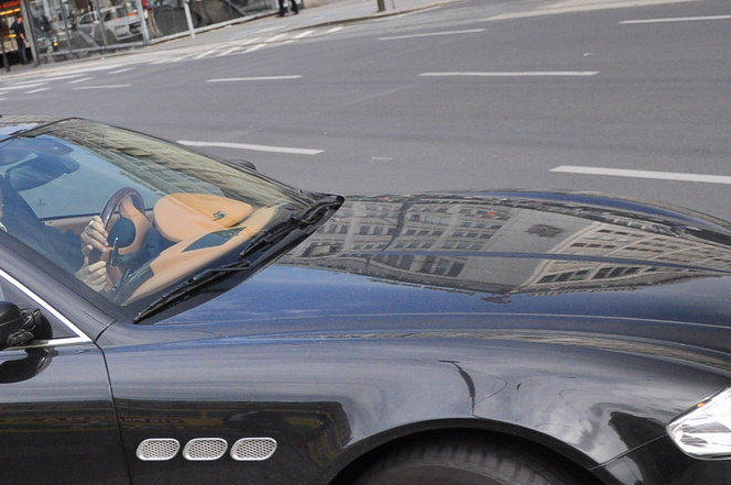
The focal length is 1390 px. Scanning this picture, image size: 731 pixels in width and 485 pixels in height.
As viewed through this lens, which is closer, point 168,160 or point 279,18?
point 168,160

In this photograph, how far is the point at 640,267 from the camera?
11.6 ft

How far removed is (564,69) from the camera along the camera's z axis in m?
15.3

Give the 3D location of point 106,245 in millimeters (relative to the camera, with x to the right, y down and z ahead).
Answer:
(-708, 9, 3756)

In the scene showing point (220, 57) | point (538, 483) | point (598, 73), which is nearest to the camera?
point (538, 483)

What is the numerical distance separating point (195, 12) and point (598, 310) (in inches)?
1713

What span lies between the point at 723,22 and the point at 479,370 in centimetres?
1419

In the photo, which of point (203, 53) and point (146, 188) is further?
point (203, 53)

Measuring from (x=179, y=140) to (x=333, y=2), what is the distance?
3121 cm

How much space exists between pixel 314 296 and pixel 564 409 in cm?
75

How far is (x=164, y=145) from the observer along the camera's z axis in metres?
4.79

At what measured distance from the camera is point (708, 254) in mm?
3736

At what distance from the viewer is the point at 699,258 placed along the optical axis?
144 inches

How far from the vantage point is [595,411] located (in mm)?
2988

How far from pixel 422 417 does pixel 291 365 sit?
1.10 feet

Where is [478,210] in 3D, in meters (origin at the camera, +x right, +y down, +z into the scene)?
(0.33, -0.10, 4.26)

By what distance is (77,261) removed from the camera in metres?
3.61

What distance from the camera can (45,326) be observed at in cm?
339

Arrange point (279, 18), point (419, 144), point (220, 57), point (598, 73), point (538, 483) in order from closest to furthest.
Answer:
1. point (538, 483)
2. point (419, 144)
3. point (598, 73)
4. point (220, 57)
5. point (279, 18)

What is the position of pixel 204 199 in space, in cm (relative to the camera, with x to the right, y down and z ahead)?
(-50, -13, 427)

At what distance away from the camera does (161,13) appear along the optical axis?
1792 inches

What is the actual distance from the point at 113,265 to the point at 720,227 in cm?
177

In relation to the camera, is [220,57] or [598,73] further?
[220,57]
